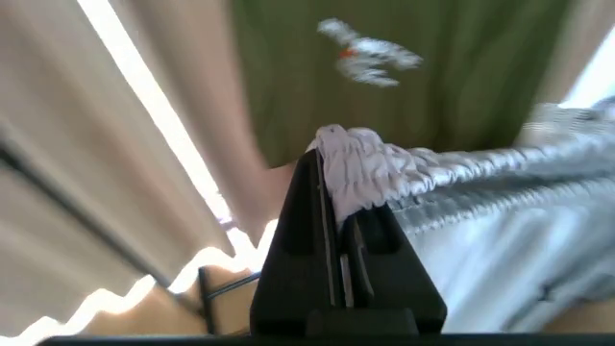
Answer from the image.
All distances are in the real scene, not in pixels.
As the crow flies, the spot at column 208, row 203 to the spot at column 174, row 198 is 8.5 centimeters.
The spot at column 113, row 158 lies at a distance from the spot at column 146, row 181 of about 10.6 centimeters.
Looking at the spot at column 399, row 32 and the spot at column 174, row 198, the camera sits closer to the spot at column 399, row 32.
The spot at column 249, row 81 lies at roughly 59.5 centimeters from the camera.
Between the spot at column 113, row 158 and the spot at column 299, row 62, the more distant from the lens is the spot at column 113, row 158.
